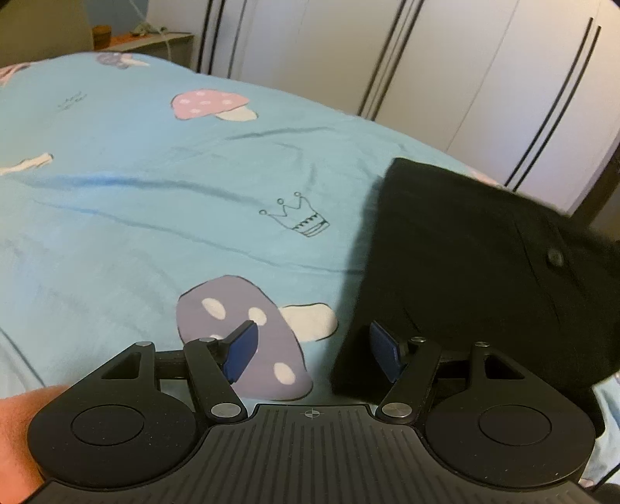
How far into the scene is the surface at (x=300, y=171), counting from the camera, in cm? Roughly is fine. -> About 33 centimeters
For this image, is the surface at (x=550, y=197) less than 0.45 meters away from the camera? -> No
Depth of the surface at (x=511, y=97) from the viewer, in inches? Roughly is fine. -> About 35 inches
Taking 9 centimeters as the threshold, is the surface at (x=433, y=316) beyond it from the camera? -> Yes
